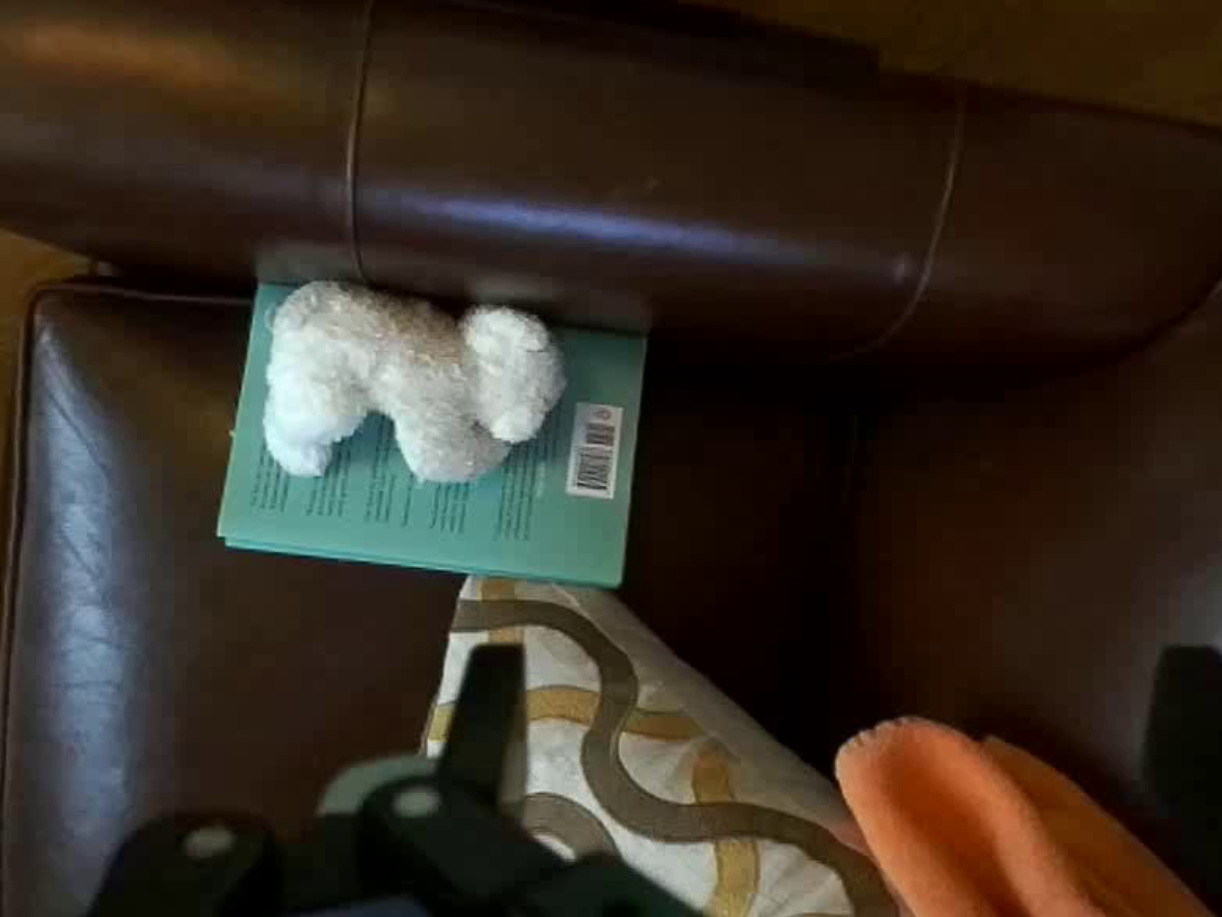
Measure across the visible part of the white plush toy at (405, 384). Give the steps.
Real size ≈ 16.5 cm
Opposite edges: (267, 375), (559, 395)
Size in pixels = sqrt((559 - 267)^2 + (395 - 375)^2) = 293 px
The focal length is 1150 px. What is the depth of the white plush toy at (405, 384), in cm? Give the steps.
Depth = focal length * real size / size in pixels = 1150 * 16.5 / 293 = 64.8 cm
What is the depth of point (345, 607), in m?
0.718
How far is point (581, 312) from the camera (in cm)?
64.1
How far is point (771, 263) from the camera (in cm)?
57.0
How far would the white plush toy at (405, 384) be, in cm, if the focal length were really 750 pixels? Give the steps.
Depth = focal length * real size / size in pixels = 750 * 16.5 / 293 = 42.2 cm
